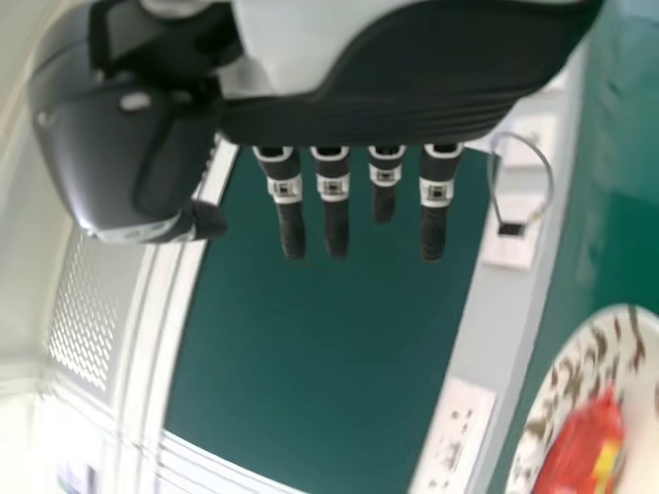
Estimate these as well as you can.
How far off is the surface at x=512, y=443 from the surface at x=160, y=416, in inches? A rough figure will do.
Approximately 26 inches
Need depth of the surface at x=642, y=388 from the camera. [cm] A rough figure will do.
Approximately 21 centimetres
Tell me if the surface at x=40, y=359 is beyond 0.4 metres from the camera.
Yes
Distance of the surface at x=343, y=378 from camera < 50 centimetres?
No
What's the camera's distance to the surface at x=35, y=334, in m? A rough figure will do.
Approximately 0.81 metres
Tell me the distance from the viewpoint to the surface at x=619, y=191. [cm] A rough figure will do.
Approximately 33 centimetres
